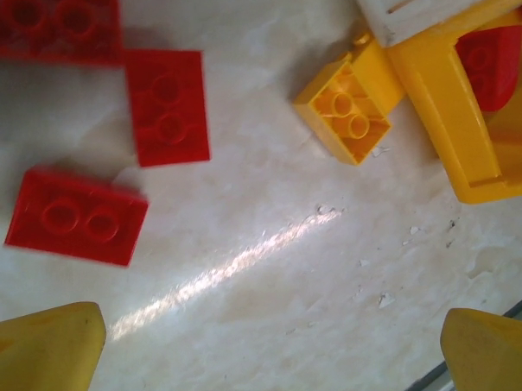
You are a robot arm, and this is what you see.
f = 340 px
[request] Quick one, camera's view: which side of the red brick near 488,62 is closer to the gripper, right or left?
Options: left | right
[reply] left
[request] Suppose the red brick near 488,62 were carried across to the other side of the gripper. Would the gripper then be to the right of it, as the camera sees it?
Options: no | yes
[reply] yes
